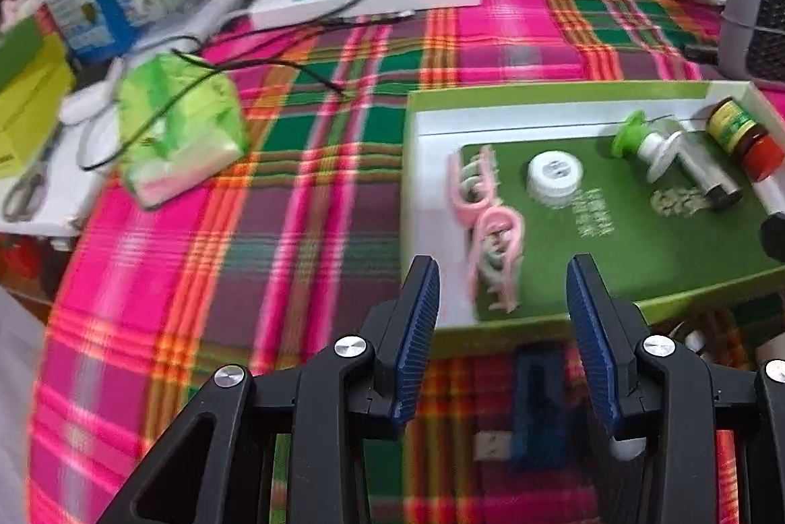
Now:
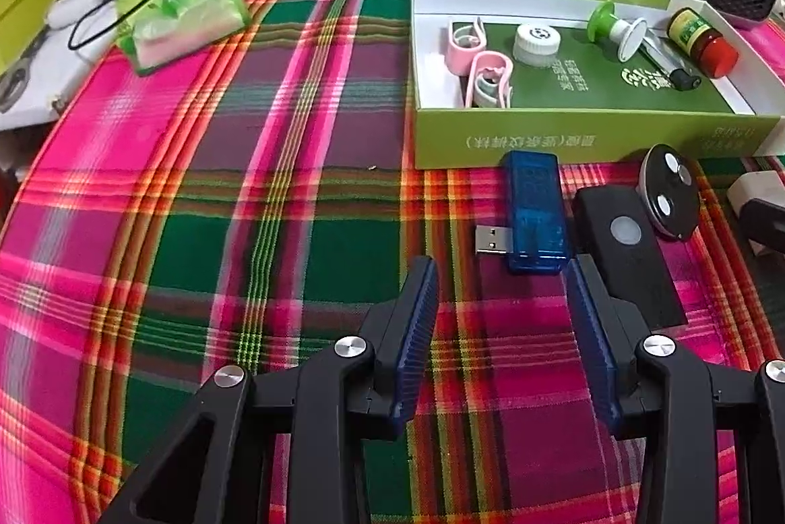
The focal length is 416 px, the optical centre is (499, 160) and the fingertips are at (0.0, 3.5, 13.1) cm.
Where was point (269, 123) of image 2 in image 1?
[272, 290]
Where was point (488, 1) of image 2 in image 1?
[501, 115]
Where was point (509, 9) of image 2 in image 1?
[525, 121]
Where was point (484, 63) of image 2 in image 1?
[491, 223]
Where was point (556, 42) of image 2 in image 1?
[575, 179]
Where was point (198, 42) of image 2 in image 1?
[197, 178]
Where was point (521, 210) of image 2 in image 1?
[522, 412]
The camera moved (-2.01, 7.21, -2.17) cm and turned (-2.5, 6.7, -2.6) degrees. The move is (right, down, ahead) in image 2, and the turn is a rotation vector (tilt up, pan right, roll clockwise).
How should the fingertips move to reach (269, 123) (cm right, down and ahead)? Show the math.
Same point in image 1: (272, 290)
Lens distortion: too large to triangulate
Estimated depth ≈ 19.1 cm
Right of the camera ≈ -11.8 cm
Down from the camera ≈ -1.9 cm
Offset = (right, down, depth) - fingertips = (-11.8, -1.9, 19.1) - (0.0, 3.5, 13.1) = (-11.8, -5.4, 6.0) cm
Between the fingers? no
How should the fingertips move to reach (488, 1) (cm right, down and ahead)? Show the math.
Same point in image 1: (501, 115)
Lens distortion: too large to triangulate
Estimated depth ≈ 27.7 cm
Right of the camera ≈ -0.8 cm
Down from the camera ≈ -11.1 cm
Offset = (right, down, depth) - fingertips = (-0.8, -11.1, 27.7) - (0.0, 3.5, 13.1) = (-0.8, -14.6, 14.6) cm
Between the fingers? no
